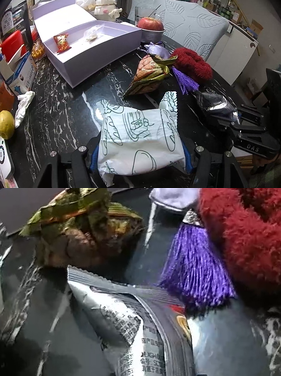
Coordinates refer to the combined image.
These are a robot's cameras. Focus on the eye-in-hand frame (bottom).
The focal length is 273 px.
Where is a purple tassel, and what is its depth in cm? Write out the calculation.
Pixel: (199, 267)
Endpoints: (158, 283), (216, 252)
Apparent size = sqrt((216 - 158)**2 + (283 - 252)**2) = 66 px
Actual size ~ 4.5 cm
Distance from the camera = focal length * actual size / apparent size = 273 * 4.5 / 66 = 18.6 cm
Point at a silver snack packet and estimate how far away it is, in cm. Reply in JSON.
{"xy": [137, 344], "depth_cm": 10.6}
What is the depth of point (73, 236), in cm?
17.0
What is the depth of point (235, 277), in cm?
15.9
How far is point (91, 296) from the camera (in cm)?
11.2
